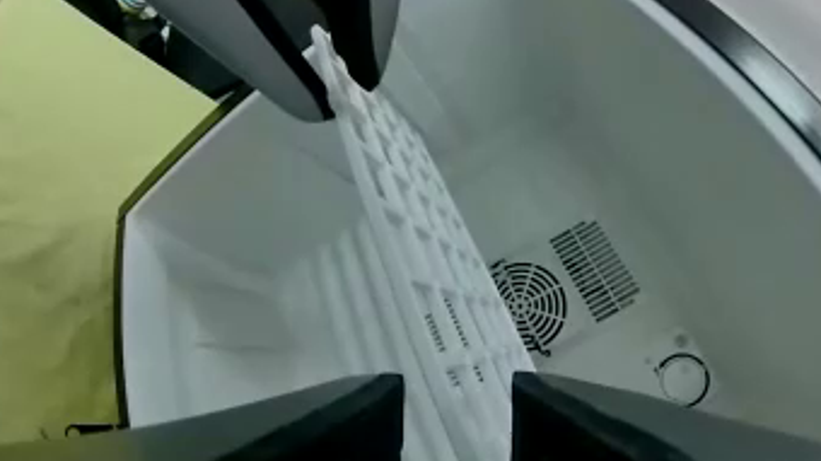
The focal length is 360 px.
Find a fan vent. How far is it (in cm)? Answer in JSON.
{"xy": [532, 293], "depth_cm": 32.3}
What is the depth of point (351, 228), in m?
0.407
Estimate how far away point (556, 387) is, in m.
0.085
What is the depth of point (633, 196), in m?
0.314
